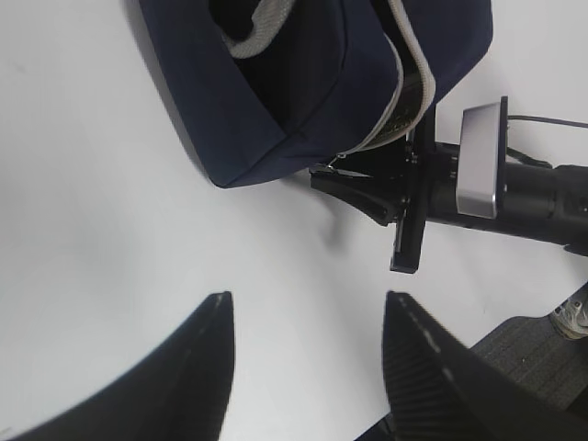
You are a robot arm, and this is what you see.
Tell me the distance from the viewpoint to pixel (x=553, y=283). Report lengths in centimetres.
~47.0 cm
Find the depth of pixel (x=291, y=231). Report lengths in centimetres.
~38.1 cm
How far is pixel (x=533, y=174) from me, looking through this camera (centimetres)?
~27.8 cm
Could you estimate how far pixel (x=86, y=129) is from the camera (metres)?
~0.344 m
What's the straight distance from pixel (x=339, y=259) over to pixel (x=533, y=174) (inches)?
~6.6 in
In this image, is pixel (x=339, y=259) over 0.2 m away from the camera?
yes
